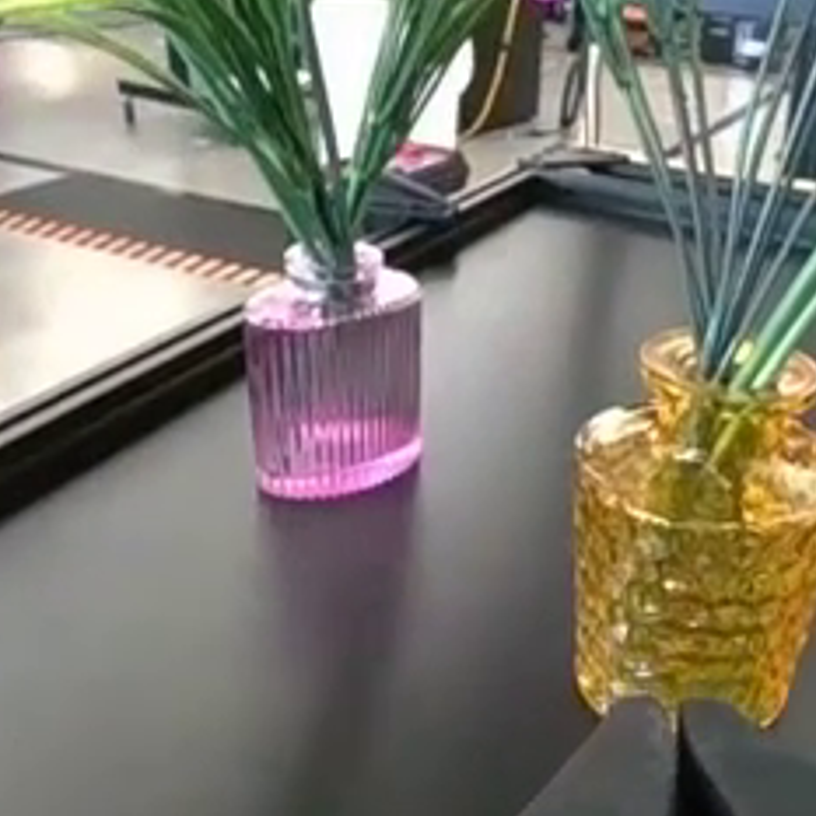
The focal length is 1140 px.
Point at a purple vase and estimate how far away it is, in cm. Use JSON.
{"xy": [334, 327], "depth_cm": 38.3}
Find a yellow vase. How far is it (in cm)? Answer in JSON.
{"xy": [716, 481], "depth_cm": 27.9}
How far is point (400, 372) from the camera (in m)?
0.412
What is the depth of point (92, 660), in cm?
32.3
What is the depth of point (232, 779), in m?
0.286
